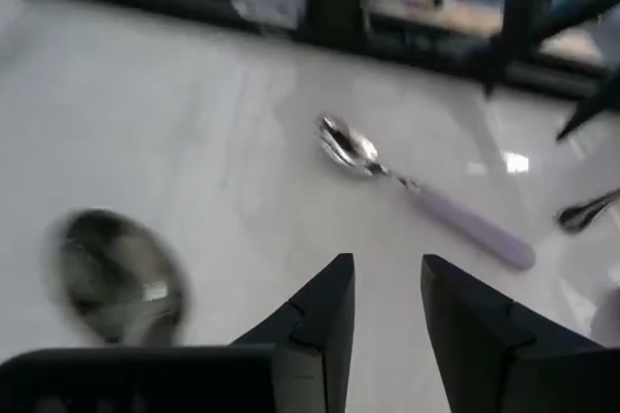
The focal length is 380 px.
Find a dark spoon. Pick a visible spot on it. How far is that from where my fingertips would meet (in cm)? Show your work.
Where the fingertips would meet: pixel (388, 271), depth ≈ 11.0 cm
Dark spoon: pixel (118, 278), depth ≈ 15.7 cm
Forward = object depth - fingertip depth = 15.7 - 11.0 = 4.7 cm
Right of the fingertips ≈ -10.8 cm
Down from the fingertips ≈ 1.1 cm
Total distance = √(forward² + right² + down²) = √(4.7² + (-10.8)² + 1.1²) = 11.8 cm
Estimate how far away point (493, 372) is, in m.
0.064
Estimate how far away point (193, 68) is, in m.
0.289
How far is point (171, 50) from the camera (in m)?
0.296
